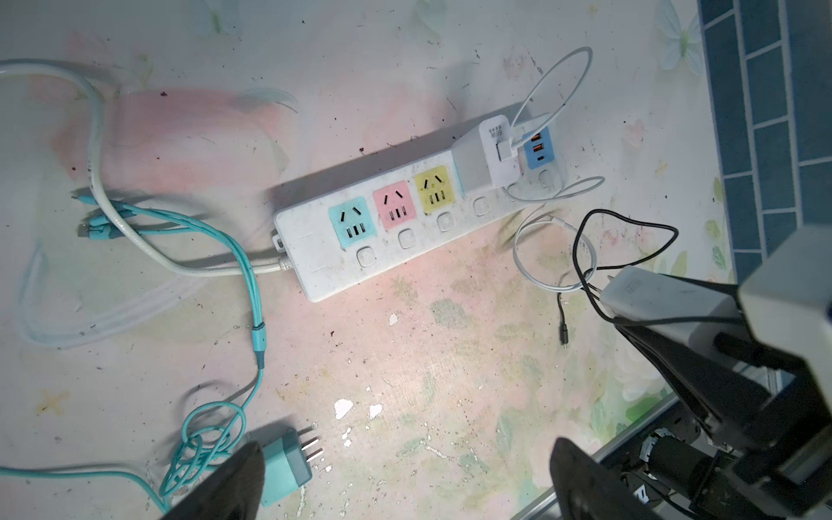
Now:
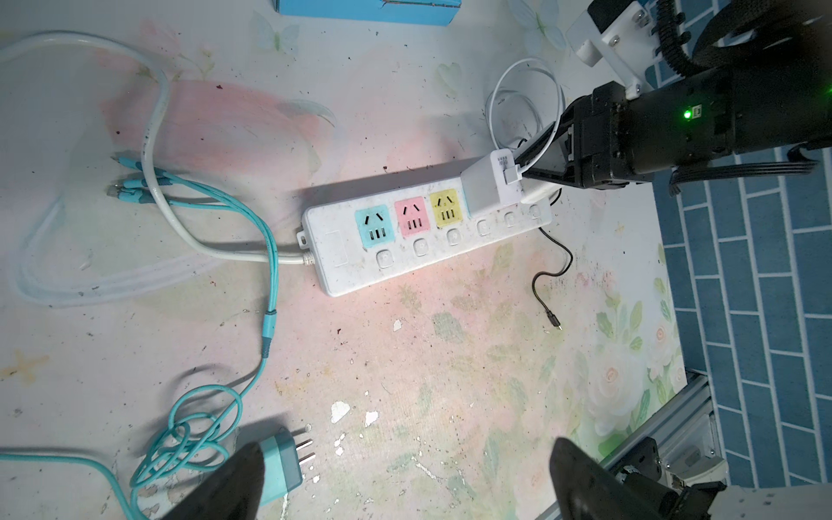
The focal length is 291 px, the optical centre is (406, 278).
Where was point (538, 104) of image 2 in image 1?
[550, 27]
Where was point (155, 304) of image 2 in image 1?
[149, 333]
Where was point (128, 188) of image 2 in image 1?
[96, 226]
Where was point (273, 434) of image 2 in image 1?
[281, 436]
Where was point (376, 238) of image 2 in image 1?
[354, 235]
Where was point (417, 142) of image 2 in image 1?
[397, 111]
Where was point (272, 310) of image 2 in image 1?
[258, 324]
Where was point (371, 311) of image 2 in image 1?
[364, 308]
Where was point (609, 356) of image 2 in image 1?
hidden
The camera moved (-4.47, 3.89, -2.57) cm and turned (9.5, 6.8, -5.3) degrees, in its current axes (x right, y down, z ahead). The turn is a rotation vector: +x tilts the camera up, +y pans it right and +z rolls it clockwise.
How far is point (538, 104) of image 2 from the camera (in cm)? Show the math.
In image 1: (550, 27)
Lens distortion: small, but non-square pixels can throw off triangulation
Depth by eye ~ 40.9 cm
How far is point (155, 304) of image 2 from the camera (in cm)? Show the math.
In image 1: (149, 333)
Lens distortion: small
Without the rotation = (149, 333) rotated by (-9.5, -6.8, 5.3) degrees = (59, 365)
Shift in x = 59 - 155 = -96 px
Pixels from centre = 59 - 406 = -347 px
Depth = (focal length * move right - pixels from centre * move ahead) / shift = (291 * (-4.47) - (-347) * (-2.57)) / (-96) = (-1300.77 - 891.79) / (-96) = -2192.56 / (-96) = 22.8 cm
